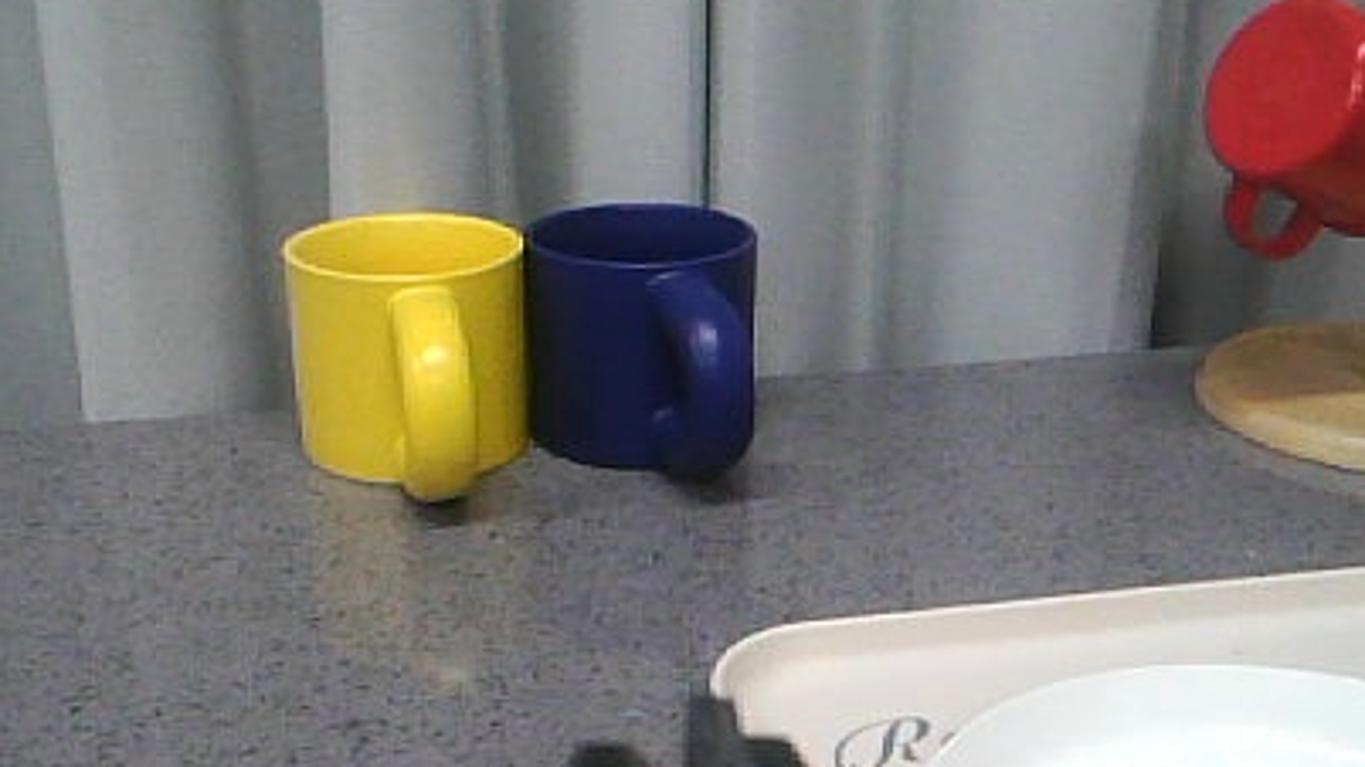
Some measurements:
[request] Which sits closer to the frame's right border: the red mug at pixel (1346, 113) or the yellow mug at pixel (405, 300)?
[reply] the red mug
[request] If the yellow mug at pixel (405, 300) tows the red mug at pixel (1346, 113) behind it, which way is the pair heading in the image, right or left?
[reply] left
